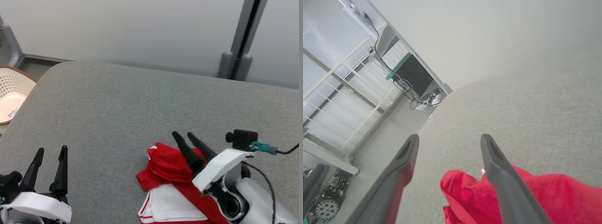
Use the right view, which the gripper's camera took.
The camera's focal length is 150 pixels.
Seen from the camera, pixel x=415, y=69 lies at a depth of 203.6 centimetres.
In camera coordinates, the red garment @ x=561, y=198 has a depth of 11.3 centimetres.
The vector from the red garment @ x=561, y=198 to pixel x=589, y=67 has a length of 22.1 centimetres.
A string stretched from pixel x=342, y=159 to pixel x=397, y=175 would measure 275.9 centimetres.
